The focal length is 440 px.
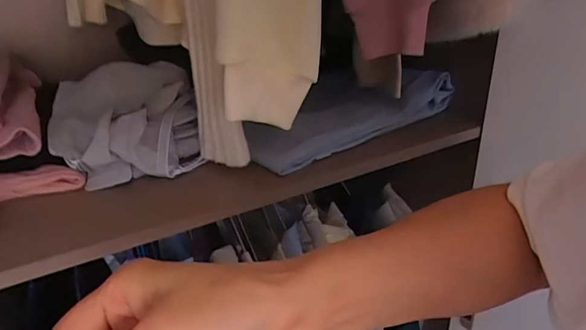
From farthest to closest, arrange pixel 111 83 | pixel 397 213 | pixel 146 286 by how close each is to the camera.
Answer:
pixel 397 213 → pixel 111 83 → pixel 146 286

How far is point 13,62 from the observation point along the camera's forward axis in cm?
69.0

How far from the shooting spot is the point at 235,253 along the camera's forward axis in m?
0.701

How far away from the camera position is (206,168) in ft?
1.665

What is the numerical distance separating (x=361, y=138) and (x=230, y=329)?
1.305ft

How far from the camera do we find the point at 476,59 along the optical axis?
0.554 meters

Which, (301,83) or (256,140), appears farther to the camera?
(256,140)

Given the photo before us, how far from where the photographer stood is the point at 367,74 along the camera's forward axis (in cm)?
56.7

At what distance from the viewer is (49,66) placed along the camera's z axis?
98.0 cm

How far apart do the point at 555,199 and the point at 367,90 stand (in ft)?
1.303

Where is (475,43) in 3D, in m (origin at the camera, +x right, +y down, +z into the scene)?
(0.222, -0.147, 0.532)

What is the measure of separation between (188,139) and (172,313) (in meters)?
0.379

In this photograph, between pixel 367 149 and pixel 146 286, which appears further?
pixel 367 149

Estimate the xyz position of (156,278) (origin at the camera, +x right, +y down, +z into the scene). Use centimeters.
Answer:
(-6.3, 5.3, 20.3)

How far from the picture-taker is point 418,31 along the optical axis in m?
0.584

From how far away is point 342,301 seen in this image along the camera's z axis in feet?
0.727

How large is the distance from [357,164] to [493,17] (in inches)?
8.83

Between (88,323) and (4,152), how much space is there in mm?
349

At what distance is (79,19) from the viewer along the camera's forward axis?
0.699m

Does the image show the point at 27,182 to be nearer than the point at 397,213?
Yes

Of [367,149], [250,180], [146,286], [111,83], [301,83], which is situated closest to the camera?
[146,286]

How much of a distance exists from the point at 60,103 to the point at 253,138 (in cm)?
28.9

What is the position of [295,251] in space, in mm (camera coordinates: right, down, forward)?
(4, 140, 712)
